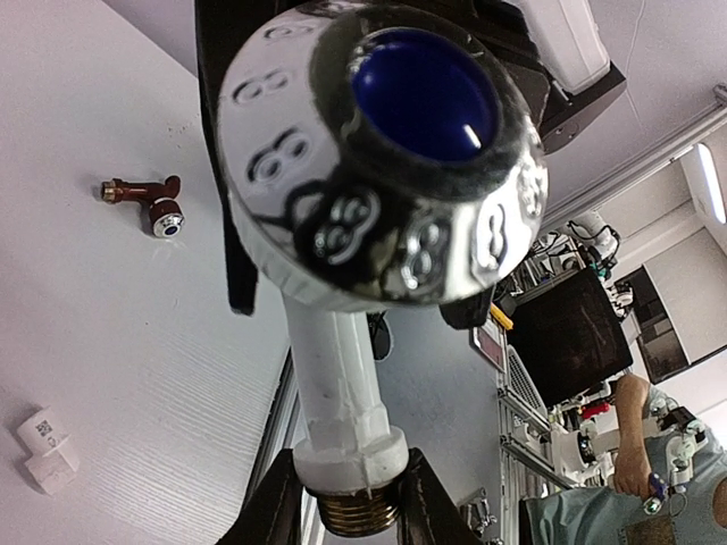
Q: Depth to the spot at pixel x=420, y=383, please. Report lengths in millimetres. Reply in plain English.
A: In this image, the depth of the spot at pixel x=420, y=383 is roughly 621 millimetres.
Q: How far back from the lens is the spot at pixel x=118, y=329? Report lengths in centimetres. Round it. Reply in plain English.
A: From the lens, the spot at pixel x=118, y=329 is about 32 centimetres away.
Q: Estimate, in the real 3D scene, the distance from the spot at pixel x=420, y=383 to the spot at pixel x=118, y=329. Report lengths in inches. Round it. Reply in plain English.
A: A straight line from the spot at pixel x=420, y=383 to the spot at pixel x=118, y=329 would be 19 inches long.
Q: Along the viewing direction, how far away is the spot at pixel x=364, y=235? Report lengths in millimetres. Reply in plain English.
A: Seen from the camera, the spot at pixel x=364, y=235 lies at a depth of 52 millimetres.
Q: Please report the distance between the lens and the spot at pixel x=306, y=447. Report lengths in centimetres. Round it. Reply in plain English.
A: Along the camera's viewing axis, the spot at pixel x=306, y=447 is 8 centimetres out.
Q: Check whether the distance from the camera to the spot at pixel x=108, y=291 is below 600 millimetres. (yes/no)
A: yes
